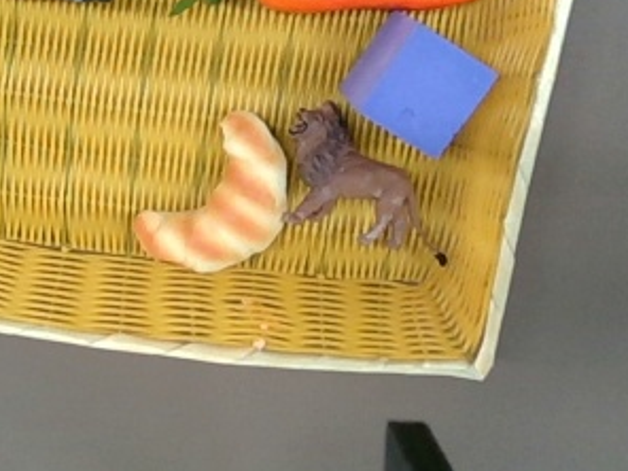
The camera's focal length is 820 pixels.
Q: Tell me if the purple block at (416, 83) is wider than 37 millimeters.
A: yes
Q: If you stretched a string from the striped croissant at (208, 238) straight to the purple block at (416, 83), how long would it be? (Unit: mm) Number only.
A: 162
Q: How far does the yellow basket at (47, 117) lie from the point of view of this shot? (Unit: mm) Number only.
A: 543
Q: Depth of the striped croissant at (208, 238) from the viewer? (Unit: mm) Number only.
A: 526
